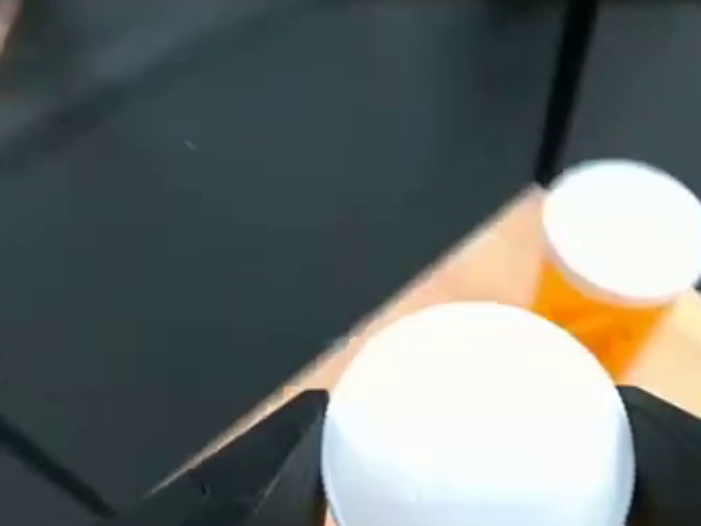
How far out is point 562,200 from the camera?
184mm

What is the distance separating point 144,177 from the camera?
14.25 inches

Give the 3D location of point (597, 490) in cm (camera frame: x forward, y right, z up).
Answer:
(8.7, 3.4, -3.1)

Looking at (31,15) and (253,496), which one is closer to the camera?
(253,496)

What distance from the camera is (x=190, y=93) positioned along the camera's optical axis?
1.313 feet

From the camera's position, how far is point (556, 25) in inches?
16.27

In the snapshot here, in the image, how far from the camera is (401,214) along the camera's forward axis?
1.088 ft

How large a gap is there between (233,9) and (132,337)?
0.206 meters

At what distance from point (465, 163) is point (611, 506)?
0.277 meters

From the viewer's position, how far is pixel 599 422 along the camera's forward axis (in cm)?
9.0

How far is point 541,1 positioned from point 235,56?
0.652 feet

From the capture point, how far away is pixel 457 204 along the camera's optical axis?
332mm

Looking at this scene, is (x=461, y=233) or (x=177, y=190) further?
(x=177, y=190)

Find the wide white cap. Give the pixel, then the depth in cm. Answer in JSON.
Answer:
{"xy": [480, 453], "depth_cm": 8.8}

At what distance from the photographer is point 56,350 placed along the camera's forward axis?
303 mm

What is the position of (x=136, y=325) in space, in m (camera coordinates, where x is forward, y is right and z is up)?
(0.306, -0.095, -0.029)

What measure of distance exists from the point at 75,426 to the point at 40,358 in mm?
40
